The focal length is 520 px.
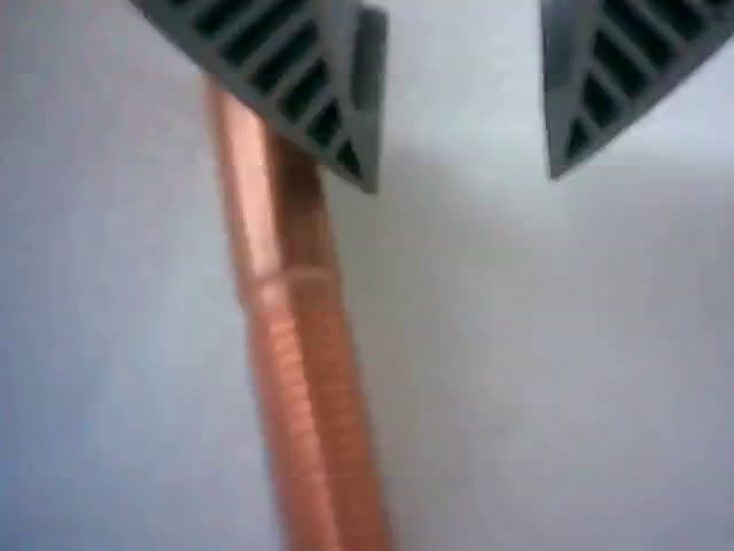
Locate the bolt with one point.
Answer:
(299, 379)

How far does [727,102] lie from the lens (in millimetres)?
99
